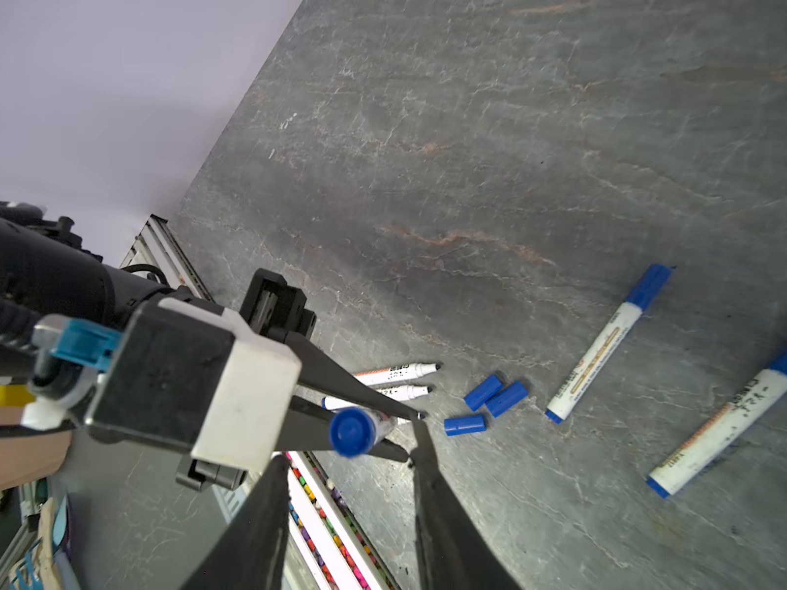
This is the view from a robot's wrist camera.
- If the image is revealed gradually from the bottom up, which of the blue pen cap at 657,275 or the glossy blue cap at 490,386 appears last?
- The blue pen cap.
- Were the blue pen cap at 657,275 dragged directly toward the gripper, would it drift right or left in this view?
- Left.
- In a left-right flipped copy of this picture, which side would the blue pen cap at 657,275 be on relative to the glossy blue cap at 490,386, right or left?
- Left.
